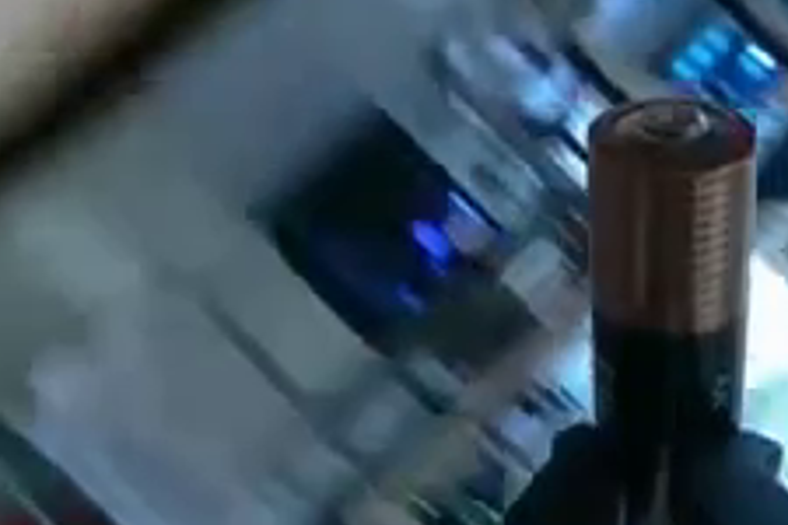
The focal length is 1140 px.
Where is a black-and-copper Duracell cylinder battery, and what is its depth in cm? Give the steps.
Pixel: (674, 145)
Opposite edges: (597, 343), (744, 343)
Size in the image = 744 − 597 = 147 px
Actual size ≈ 1.3 cm
Depth = focal length × actual size ÷ size in the image = 1140 × 1.3 ÷ 147 = 10.1 cm
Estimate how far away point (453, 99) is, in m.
3.619
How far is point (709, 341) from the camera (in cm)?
10.2
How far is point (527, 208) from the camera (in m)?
3.766
